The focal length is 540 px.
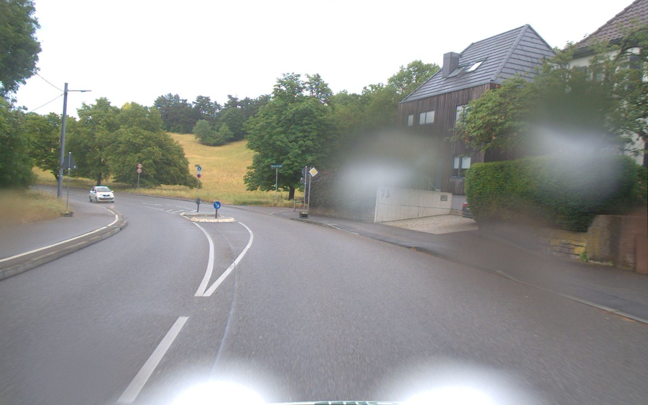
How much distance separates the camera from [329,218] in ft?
109

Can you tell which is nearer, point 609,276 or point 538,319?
point 538,319

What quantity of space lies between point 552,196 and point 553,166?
0.77 metres

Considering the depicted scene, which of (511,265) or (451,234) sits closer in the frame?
(511,265)

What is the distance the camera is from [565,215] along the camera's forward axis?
45.4ft

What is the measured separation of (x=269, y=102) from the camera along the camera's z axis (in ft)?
189

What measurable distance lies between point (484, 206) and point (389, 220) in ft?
36.6

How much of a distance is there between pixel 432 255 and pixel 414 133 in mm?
23004

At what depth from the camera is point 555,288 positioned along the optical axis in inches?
388

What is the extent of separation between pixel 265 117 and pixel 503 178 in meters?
44.3

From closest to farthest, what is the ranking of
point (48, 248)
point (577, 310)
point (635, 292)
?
point (577, 310) → point (635, 292) → point (48, 248)

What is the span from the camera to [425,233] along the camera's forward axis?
23523 millimetres

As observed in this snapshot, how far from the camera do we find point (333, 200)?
1346 inches

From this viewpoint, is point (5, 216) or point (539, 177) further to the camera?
point (5, 216)

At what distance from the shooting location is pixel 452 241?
19409mm

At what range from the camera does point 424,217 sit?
29754 millimetres

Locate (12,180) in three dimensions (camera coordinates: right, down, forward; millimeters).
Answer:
(-17524, -988, 30184)

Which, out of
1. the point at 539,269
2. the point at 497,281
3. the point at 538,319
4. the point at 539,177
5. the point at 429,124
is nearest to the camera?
the point at 538,319

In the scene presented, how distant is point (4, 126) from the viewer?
17311 mm

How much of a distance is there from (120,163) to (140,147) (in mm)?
3427

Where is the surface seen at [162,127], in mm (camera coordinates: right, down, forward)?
(-24284, -9923, 79487)

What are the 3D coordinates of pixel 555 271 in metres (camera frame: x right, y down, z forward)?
(4.73, 1.45, 11.42)

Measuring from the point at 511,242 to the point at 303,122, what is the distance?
131 ft
